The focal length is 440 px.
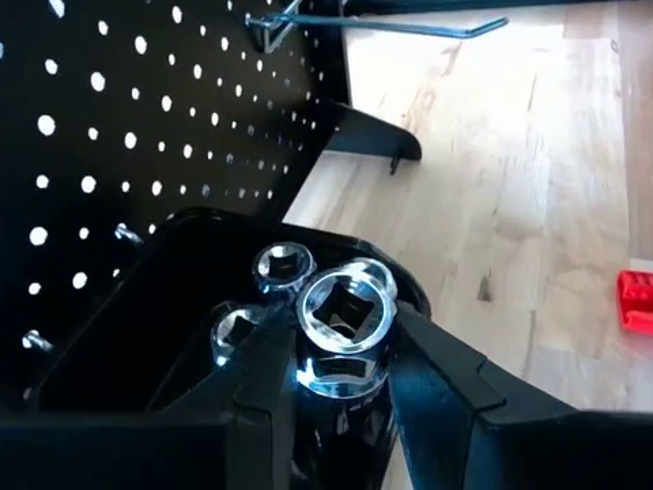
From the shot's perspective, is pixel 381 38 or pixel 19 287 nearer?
pixel 19 287

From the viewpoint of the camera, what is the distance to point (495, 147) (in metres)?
0.337

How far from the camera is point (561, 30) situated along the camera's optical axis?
0.428m

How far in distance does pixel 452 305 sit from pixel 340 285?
0.564 feet

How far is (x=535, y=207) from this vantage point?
0.291 meters

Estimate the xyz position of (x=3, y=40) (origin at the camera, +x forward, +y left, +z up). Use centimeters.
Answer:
(11.5, 8.8, 5.6)

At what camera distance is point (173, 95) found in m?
0.181

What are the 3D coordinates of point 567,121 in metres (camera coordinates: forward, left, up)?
(0.339, -0.182, 0.093)

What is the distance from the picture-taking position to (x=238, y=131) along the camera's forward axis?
0.765 feet

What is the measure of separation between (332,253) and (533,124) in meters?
0.261

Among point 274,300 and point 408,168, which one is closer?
point 274,300

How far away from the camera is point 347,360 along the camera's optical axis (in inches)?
3.56

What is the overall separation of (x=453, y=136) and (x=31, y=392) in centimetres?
32.3

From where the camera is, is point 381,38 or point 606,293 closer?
point 606,293

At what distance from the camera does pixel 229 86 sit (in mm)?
217

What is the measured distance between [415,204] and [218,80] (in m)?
0.163

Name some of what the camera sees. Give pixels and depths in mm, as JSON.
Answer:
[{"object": "silver socket", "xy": [347, 313], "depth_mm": 104}]

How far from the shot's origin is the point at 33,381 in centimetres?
14.1
